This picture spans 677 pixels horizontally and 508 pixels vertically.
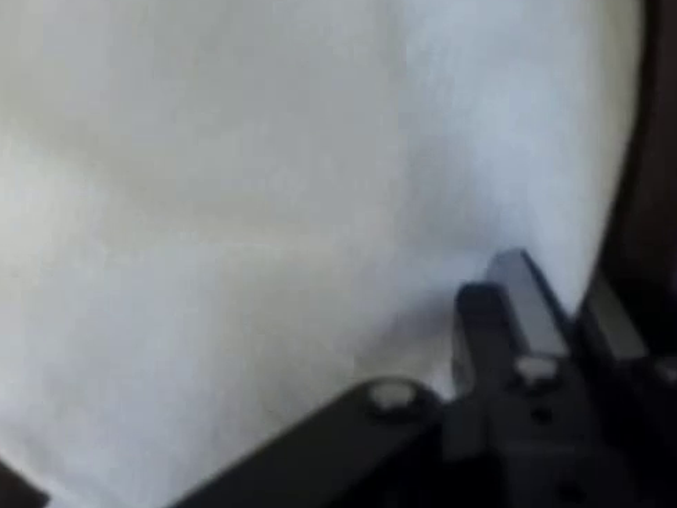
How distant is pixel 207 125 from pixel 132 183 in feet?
0.047

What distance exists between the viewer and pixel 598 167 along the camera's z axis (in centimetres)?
15.4

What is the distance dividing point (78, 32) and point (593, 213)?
0.081 m

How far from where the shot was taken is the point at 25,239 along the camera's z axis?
152mm

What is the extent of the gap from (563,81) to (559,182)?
0.051 ft

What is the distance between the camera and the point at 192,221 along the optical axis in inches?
6.13

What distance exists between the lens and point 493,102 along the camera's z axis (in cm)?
15.3

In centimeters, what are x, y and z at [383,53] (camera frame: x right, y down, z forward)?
(0.7, -3.0, 15.1)

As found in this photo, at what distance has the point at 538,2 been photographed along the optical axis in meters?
0.147

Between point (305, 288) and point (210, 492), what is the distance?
5.8 cm

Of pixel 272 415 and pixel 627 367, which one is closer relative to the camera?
pixel 627 367

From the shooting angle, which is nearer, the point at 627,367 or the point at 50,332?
the point at 627,367

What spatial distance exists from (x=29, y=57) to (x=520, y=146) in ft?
0.240

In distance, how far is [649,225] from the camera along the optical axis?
16.0 cm

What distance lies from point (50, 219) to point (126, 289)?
1.5 cm

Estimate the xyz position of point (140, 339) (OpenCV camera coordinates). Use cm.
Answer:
(-3.0, 1.3, 15.8)

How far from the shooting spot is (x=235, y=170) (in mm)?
155

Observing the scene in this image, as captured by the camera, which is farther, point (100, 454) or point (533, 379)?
point (100, 454)

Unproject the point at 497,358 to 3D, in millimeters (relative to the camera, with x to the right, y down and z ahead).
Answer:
(21, 14, 136)

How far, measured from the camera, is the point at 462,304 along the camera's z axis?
0.153 meters

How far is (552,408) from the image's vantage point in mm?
121
